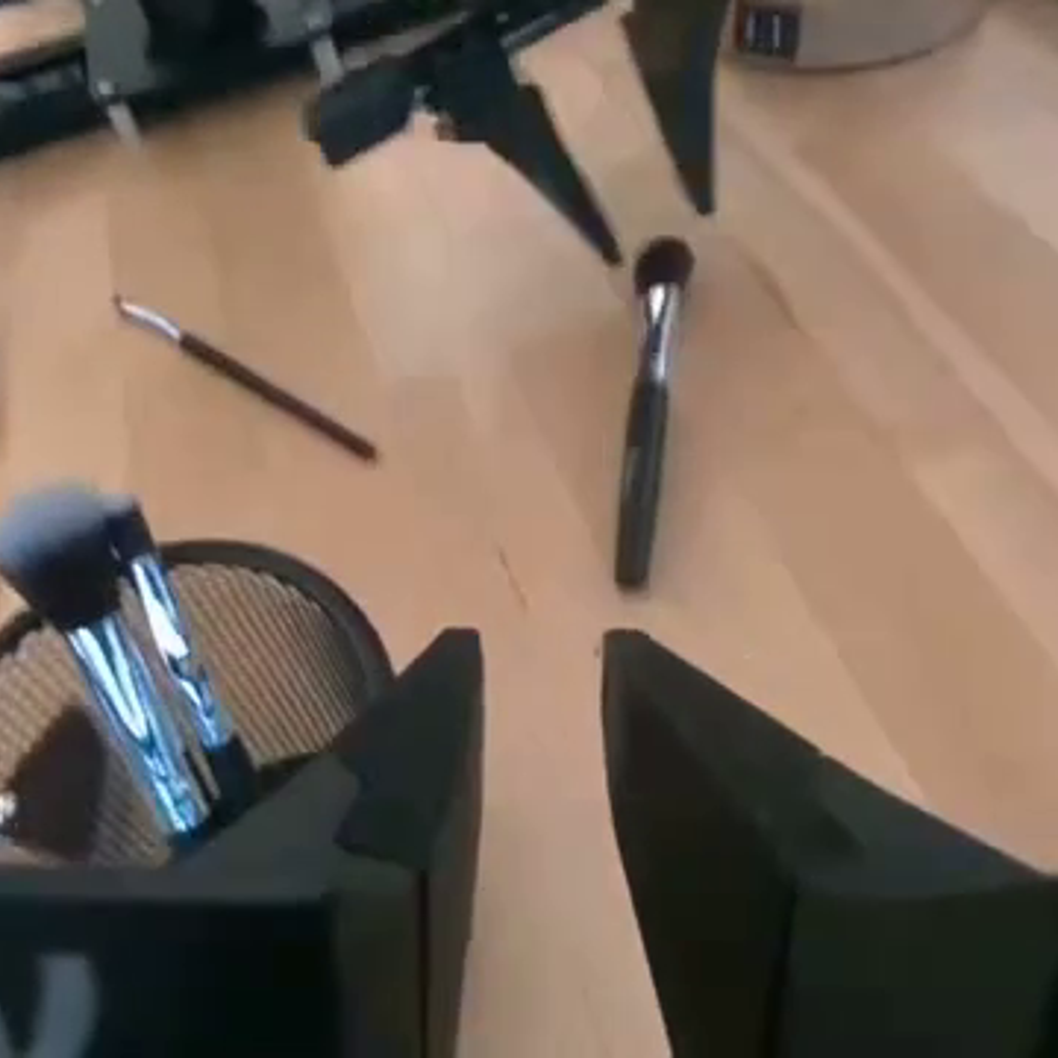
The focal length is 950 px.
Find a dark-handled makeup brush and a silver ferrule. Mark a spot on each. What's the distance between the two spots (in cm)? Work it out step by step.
Dark-handled makeup brush: pixel (668, 263), depth: about 34.7 cm
Silver ferrule: pixel (113, 662), depth: about 17.4 cm
Gap across the image: about 18.7 cm
Depth gap = 34.7 - 17.4 = 17.3 cm
Total distance = sqrt(gap across the image^2 + depth gap^2) = sqrt(18.7^2 + 17.3^2) = 25.5 cm
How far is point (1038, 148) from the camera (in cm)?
35.0
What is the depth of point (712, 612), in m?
0.27
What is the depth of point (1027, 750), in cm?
23.1
